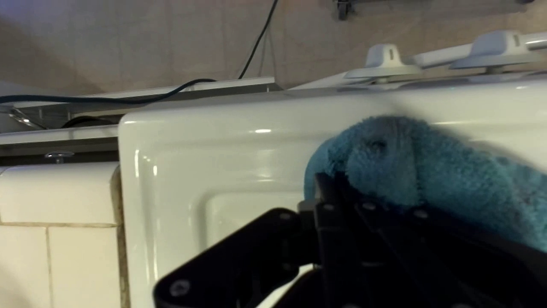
Work out how far pixel 443,184 is from the camera's viewpoint.
It's 135 millimeters away.
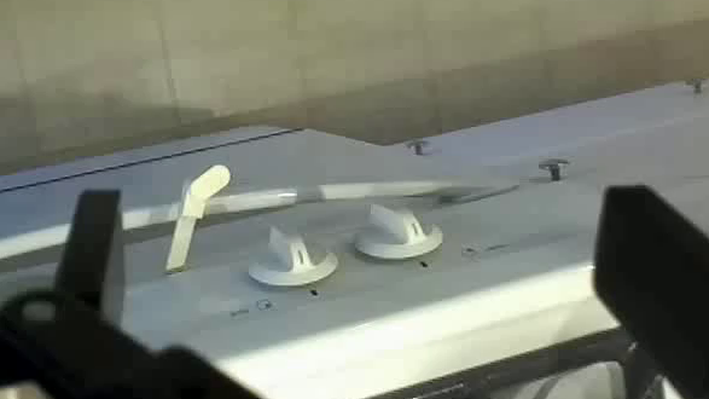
Work out how far pixel 413,50 is from the camera's viewpoint.
It's 1539 millimeters away.
